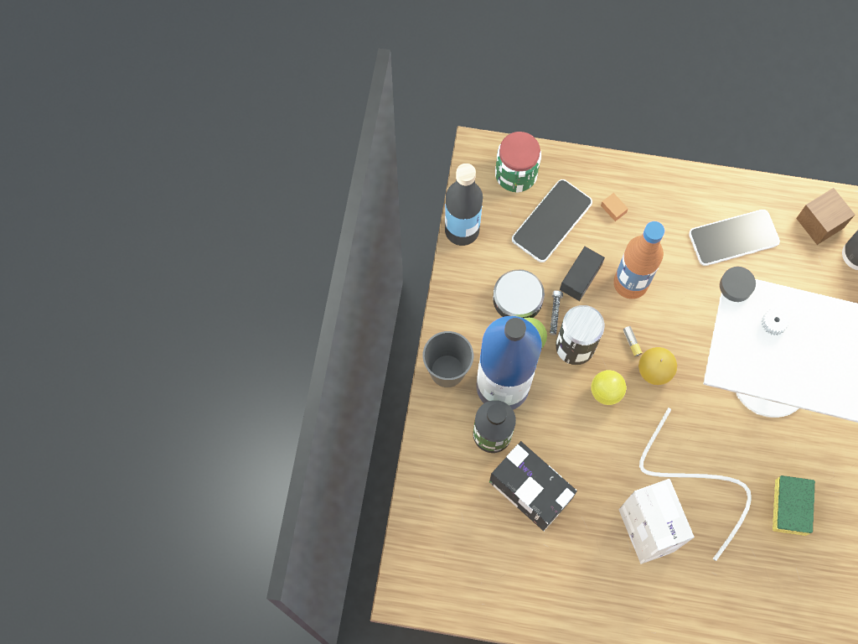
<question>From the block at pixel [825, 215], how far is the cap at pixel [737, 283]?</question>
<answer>Roughly 30 centimetres.</answer>
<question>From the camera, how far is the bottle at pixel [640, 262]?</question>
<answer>Approximately 195 centimetres.</answer>
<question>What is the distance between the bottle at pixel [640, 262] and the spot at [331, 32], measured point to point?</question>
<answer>Roughly 158 centimetres in a straight line.</answer>
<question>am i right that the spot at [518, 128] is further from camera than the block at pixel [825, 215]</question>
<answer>Yes</answer>
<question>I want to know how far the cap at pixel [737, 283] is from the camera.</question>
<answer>The cap at pixel [737, 283] sits about 189 centimetres away.</answer>
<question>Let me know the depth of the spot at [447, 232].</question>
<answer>Somewhere near 210 centimetres.</answer>
